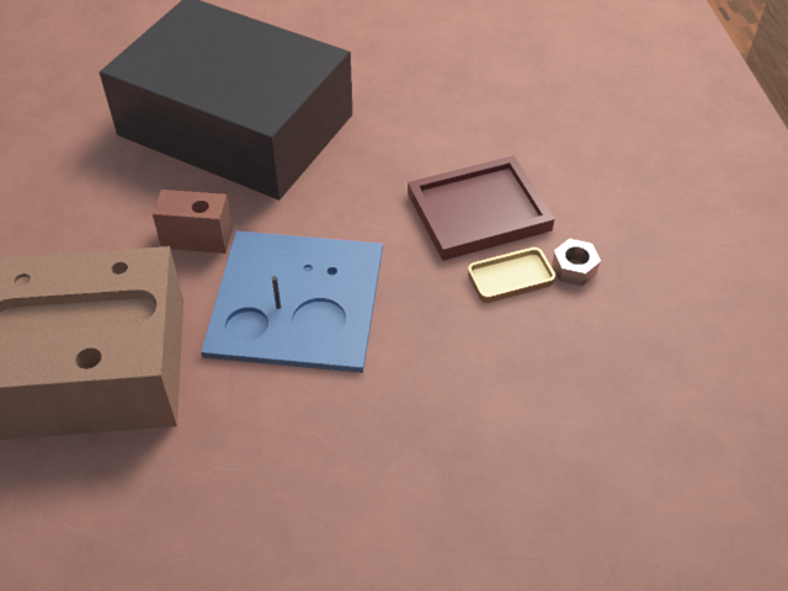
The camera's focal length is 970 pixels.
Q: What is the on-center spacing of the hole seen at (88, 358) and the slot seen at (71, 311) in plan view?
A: 54 millimeters
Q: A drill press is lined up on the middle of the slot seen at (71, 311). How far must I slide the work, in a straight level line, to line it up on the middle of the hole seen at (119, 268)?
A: 58 millimeters
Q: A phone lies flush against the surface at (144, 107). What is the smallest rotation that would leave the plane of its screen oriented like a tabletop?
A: 90 deg
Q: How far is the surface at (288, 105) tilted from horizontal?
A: 1 deg
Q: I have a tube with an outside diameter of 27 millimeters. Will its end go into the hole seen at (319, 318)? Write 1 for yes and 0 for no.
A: 1
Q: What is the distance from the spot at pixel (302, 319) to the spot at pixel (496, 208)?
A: 236 millimeters
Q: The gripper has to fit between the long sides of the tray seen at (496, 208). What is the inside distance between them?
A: 81 millimeters
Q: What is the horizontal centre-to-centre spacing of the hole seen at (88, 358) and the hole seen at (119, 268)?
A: 97 millimeters
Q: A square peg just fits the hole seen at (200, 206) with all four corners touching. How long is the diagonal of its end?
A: 17 millimeters
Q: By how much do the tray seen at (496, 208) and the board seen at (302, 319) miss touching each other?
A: 50 millimeters
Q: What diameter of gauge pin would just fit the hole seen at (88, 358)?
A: 21 millimeters
